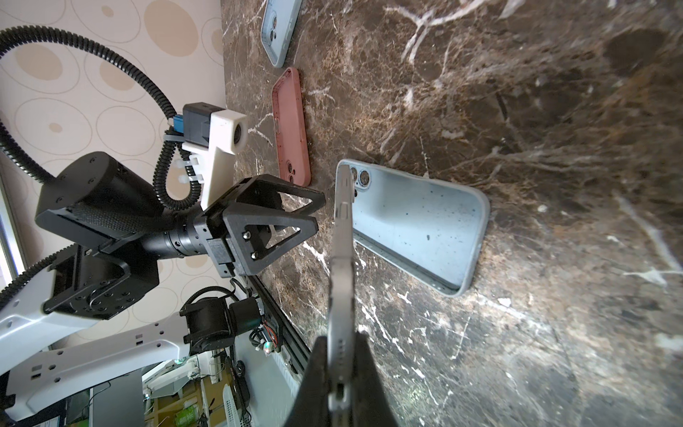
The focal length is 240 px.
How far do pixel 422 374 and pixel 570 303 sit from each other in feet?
0.43

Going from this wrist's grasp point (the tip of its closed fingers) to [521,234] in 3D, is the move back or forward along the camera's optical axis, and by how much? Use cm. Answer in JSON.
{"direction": "forward", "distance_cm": 4.4}

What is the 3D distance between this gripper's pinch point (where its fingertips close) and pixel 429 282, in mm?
117

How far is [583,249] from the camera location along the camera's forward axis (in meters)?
0.12

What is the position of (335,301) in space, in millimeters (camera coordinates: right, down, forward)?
(-2, 26, 75)

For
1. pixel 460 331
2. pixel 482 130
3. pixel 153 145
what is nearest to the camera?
pixel 482 130

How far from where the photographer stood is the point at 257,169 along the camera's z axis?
48.5 cm

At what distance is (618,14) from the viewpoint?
102 millimetres

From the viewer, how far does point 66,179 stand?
0.20 meters

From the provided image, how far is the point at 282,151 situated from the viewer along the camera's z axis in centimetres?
37.4

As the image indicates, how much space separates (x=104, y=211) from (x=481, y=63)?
0.975ft

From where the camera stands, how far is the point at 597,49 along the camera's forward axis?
0.11 metres

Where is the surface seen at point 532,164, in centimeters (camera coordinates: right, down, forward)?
(10.5, -2.4, 13.1)

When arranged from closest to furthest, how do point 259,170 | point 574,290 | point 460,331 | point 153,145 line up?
point 574,290 < point 460,331 < point 259,170 < point 153,145

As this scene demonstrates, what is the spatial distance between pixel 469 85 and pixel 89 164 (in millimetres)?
304

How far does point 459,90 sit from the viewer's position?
158 millimetres

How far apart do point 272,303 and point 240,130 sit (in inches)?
14.63

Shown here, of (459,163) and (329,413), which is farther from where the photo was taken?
(459,163)

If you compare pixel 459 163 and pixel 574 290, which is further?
pixel 459 163

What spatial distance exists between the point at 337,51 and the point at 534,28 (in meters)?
0.18

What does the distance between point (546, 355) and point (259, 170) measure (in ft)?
1.51

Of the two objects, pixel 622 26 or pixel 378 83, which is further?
pixel 378 83

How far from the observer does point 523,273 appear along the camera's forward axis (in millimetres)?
140

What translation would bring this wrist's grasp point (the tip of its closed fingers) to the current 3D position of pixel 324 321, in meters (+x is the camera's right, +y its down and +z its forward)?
(-0.022, 0.093, 0.238)

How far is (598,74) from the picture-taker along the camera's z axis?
0.356 ft

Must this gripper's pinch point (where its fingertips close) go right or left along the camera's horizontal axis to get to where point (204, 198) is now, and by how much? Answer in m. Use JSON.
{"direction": "left", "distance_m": 0.129}

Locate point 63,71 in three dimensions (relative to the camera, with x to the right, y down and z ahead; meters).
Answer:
(-0.563, -0.266, 0.482)
